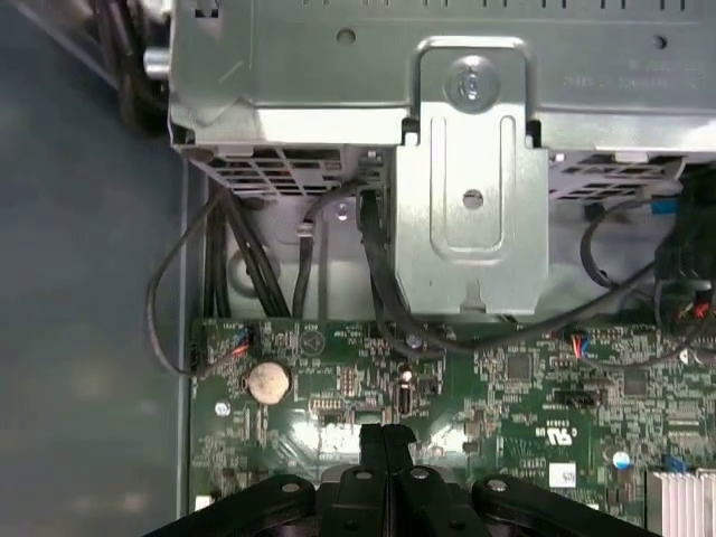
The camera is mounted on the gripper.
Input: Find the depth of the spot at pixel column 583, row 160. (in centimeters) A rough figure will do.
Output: 15 cm
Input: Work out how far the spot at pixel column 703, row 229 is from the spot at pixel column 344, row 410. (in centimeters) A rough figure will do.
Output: 17 cm
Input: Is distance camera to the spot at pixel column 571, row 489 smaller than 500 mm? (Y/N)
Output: Y
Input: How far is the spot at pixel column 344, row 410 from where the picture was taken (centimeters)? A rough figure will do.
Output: 22 cm
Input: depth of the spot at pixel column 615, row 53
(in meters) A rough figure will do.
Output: 0.14 m
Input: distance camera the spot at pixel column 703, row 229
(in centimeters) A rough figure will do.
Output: 15 cm
